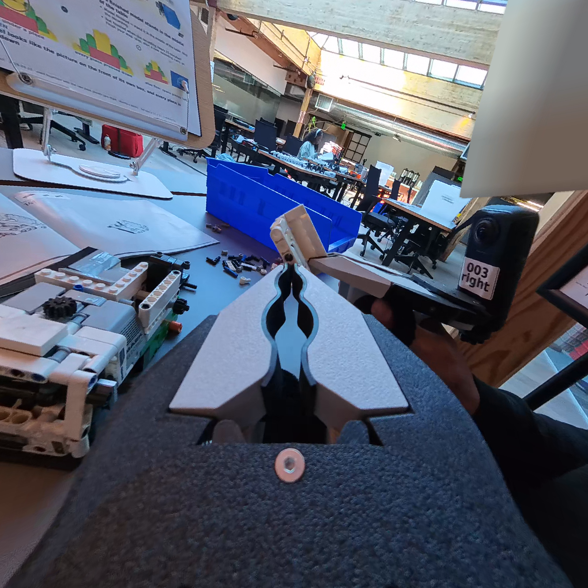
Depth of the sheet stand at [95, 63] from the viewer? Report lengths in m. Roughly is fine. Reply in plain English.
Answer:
The depth is 0.35m.
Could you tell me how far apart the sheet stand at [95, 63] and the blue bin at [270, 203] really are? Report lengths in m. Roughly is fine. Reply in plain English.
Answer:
I get 0.31m.
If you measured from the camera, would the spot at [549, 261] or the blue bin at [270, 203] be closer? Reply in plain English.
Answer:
The blue bin at [270, 203] is closer.
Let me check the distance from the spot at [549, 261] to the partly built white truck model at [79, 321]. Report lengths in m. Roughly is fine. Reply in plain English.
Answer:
Around 0.81m.
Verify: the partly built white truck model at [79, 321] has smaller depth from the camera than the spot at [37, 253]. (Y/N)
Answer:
Y
